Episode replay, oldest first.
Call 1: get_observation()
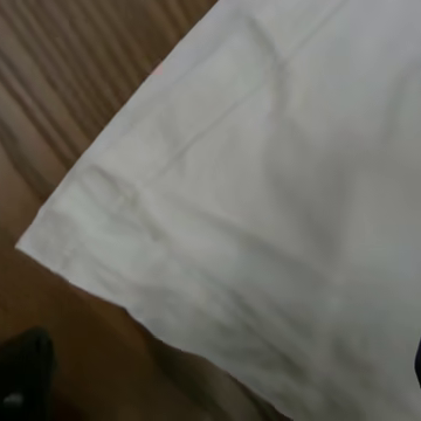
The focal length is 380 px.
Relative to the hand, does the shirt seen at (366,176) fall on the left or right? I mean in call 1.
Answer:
right
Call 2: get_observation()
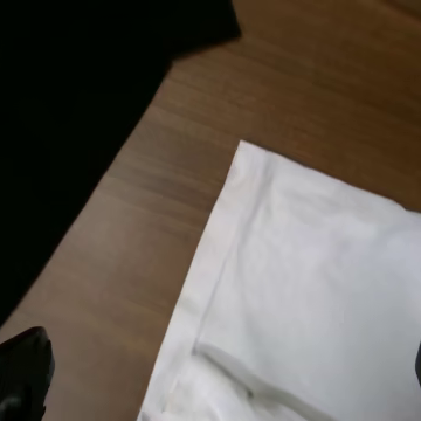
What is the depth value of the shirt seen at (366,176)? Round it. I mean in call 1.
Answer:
20 centimetres, roughly.
